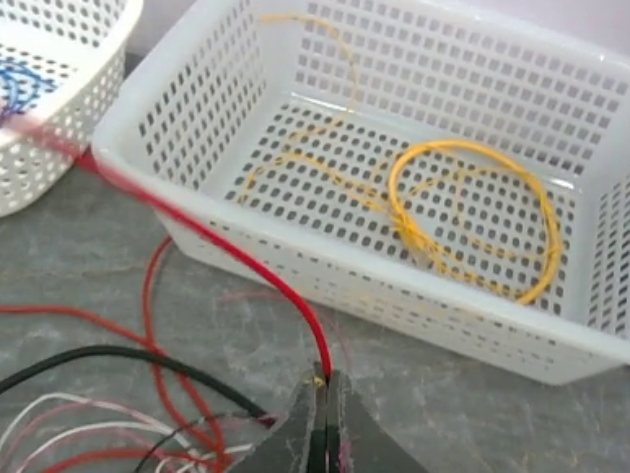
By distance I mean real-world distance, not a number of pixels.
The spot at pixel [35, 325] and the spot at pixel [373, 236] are 23.1 cm apart.
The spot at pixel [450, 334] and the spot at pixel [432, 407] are 4.9 cm apart.
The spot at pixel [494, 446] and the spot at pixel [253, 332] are 16.5 cm apart.
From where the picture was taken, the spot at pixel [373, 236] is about 46.0 cm away.
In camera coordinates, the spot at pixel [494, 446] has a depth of 37.2 cm.
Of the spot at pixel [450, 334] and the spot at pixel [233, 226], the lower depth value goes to the spot at pixel [233, 226].
